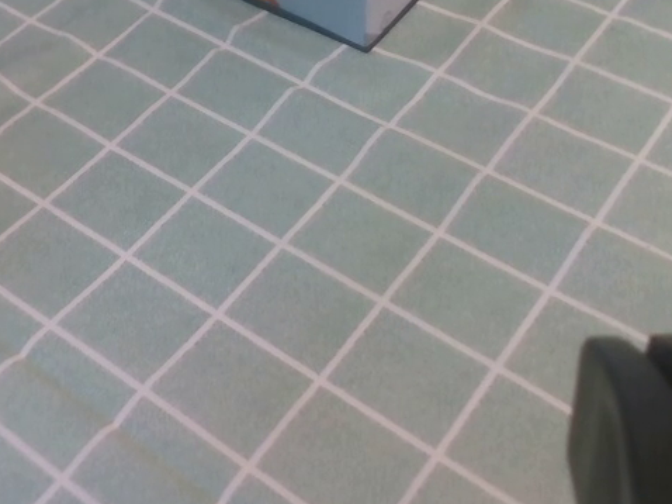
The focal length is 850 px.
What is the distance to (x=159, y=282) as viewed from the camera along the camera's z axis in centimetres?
35.5

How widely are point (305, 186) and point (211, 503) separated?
0.497 feet

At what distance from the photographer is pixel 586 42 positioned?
447mm

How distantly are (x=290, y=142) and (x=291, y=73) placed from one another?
0.050m

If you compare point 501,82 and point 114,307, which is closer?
point 114,307

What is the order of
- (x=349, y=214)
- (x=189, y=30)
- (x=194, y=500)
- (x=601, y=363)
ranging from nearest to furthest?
(x=601, y=363)
(x=194, y=500)
(x=349, y=214)
(x=189, y=30)

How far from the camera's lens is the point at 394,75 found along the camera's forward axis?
434 mm

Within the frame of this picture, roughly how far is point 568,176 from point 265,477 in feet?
0.634

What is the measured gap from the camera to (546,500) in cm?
29.4

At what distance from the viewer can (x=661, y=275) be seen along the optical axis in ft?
1.154

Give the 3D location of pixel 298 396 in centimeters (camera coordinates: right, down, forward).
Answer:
(-1.4, 5.4, 32.0)

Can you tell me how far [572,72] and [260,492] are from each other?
0.263 meters

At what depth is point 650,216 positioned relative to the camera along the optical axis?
372 millimetres

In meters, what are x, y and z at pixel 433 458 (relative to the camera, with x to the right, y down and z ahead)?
(0.035, 0.073, 0.304)

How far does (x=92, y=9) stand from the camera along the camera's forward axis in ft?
1.556

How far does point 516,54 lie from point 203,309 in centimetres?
21.6

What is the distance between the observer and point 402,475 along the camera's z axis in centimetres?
30.1

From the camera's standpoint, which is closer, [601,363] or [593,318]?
[601,363]

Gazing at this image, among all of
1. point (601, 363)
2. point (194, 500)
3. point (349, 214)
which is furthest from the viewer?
point (349, 214)

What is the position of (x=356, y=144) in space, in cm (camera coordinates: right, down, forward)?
(1.0, -5.1, 40.4)

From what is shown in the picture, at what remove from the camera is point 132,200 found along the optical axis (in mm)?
384

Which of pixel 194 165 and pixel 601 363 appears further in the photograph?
pixel 194 165

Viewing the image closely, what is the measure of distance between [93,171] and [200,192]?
0.053 meters
